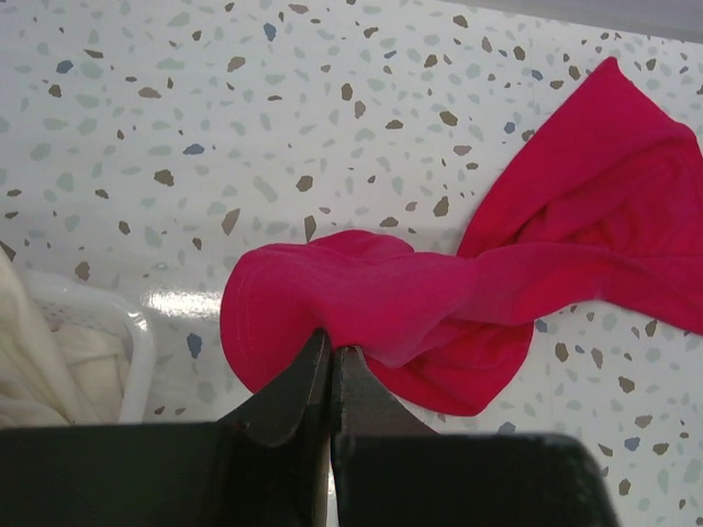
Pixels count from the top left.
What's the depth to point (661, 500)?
16.3 inches.
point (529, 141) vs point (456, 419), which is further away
Point (529, 141).
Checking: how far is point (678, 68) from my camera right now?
20.8 inches.
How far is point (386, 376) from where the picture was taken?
14.8 inches.
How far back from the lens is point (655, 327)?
17.8 inches.
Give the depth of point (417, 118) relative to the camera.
17.9 inches.
